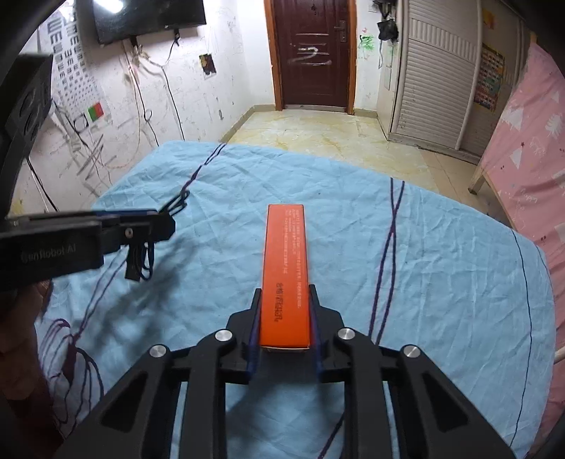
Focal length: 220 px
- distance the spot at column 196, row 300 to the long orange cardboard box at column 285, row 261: 2.7 inches
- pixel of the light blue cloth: column 441, row 268
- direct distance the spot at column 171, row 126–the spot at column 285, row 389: 56.1 inches
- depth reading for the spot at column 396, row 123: 60.5 inches
